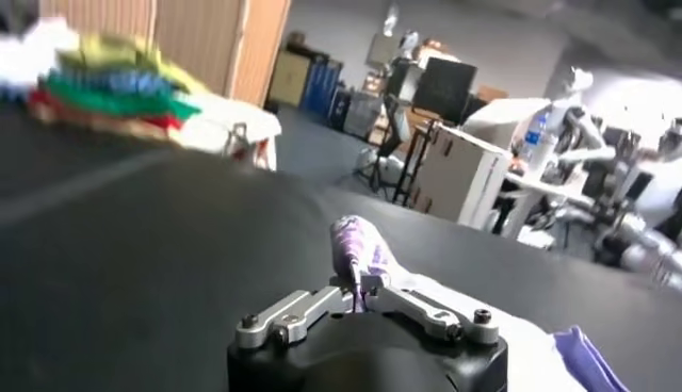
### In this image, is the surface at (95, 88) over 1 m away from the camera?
no

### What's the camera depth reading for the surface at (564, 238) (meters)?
3.62 m

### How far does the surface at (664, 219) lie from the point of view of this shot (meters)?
1.69 m

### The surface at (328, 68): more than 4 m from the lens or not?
yes

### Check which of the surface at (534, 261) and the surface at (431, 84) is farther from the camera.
the surface at (431, 84)

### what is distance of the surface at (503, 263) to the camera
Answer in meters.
0.51 m

